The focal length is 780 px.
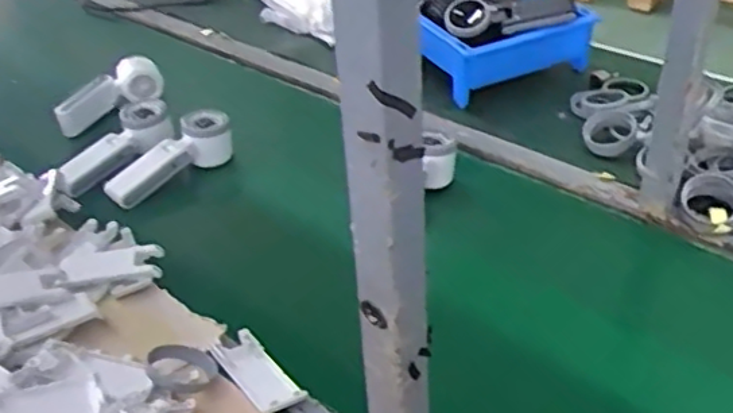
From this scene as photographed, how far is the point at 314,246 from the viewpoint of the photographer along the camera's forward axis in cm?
125.9

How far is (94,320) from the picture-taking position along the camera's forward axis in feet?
2.300

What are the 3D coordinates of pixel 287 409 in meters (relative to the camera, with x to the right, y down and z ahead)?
(-0.064, 0.165, 0.632)

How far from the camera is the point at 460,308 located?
3.012ft

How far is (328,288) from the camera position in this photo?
134.1cm

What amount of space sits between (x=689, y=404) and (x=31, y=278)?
65.6 cm

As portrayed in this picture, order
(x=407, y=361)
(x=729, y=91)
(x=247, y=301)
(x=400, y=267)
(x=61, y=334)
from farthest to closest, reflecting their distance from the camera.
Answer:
(x=247, y=301) > (x=729, y=91) > (x=61, y=334) > (x=407, y=361) > (x=400, y=267)

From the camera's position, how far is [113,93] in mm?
1121

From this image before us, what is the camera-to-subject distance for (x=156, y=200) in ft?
3.117

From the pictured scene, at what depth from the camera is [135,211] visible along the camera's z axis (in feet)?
3.039

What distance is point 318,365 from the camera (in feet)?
4.687

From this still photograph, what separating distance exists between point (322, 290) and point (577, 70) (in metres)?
0.559

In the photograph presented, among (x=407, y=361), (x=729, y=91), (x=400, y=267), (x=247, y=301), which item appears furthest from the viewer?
(x=247, y=301)

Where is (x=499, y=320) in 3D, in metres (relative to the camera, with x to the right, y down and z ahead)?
(0.155, 0.133, 0.905)

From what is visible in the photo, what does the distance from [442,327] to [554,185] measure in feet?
0.699

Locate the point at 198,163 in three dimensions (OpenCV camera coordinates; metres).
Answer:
(-0.211, -0.053, 0.976)

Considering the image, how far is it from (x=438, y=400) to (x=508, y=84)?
0.423 m

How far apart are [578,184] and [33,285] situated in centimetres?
58.3

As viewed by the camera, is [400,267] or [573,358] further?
[573,358]

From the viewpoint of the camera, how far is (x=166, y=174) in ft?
3.108

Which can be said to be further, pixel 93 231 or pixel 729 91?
pixel 729 91

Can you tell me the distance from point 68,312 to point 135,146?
317mm

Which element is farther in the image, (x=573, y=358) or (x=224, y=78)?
(x=224, y=78)
